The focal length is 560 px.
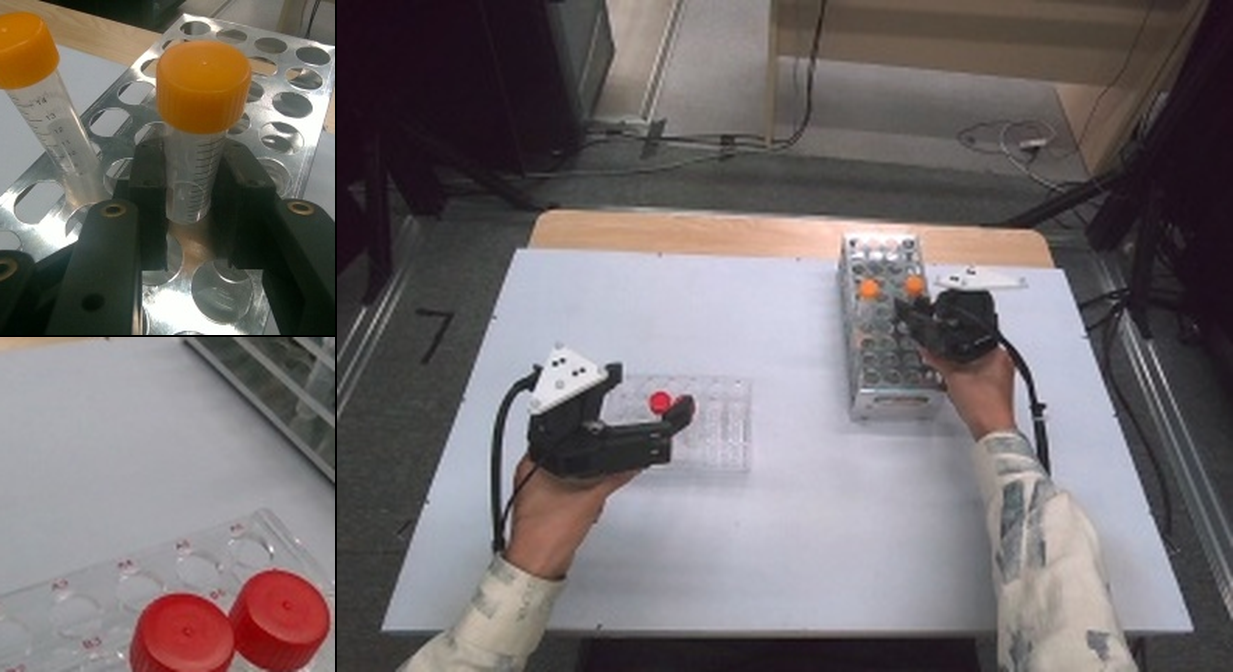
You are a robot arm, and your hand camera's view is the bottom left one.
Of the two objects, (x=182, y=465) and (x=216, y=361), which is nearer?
(x=182, y=465)

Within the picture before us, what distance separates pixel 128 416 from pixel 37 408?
59mm

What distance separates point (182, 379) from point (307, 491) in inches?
5.10

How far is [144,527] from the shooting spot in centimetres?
30.5

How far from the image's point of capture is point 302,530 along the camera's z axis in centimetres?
32.7

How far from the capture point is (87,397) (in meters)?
0.38

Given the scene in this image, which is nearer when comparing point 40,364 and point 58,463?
point 58,463

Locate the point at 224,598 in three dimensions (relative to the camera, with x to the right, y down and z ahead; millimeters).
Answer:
(20, 32, 193)

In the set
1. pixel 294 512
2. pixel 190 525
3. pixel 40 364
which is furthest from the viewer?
pixel 40 364

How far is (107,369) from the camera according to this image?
40.9 centimetres

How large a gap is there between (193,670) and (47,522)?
0.20 meters

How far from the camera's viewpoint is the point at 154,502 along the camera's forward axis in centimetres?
32.1

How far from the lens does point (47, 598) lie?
0.589 ft

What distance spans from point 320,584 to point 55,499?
0.16 metres

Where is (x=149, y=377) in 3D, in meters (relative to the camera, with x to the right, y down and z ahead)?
(-0.013, -0.093, 0.412)

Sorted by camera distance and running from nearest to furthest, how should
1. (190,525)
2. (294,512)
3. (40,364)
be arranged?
1. (190,525)
2. (294,512)
3. (40,364)

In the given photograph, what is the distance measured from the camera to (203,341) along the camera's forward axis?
431 mm

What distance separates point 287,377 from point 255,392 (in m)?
0.03

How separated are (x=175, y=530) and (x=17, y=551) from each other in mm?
85

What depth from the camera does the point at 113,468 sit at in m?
0.33

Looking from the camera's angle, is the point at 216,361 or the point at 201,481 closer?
the point at 201,481

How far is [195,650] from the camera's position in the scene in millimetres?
110

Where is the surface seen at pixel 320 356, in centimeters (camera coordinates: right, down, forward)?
(9.1, -8.8, 33.8)
